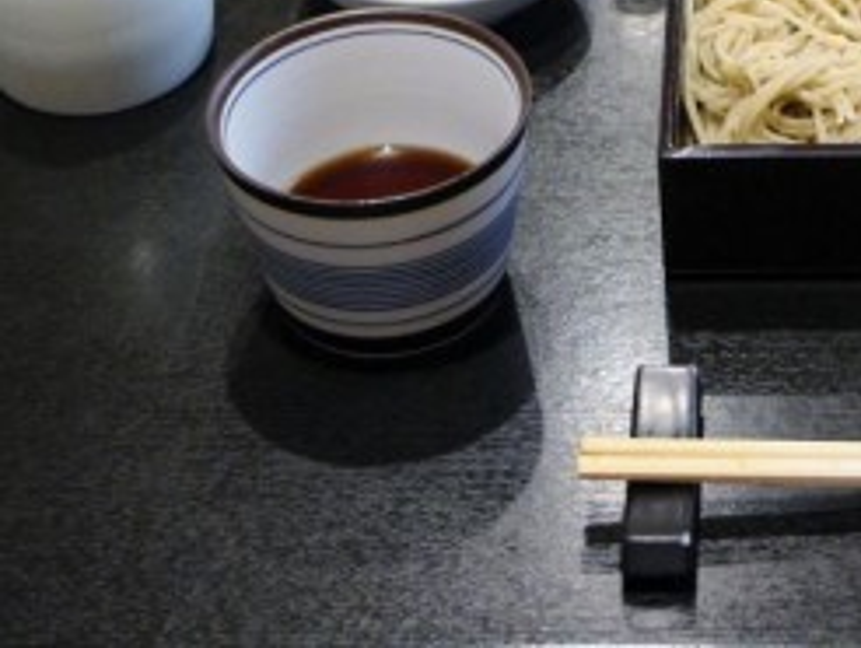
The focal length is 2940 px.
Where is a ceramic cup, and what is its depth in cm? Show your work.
Location: (376, 169)
Edge pixels: (358, 12), (393, 341)
Apparent span = √((393 - 358)² + (341 - 12)²) = 331 px
Physical span ≈ 8.2 cm
Distance = focal length · physical span / apparent span = 2940 · 8.2 / 331 = 72.8 cm
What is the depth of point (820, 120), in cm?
75.3
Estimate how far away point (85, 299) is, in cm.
73.9
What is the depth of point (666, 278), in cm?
74.6
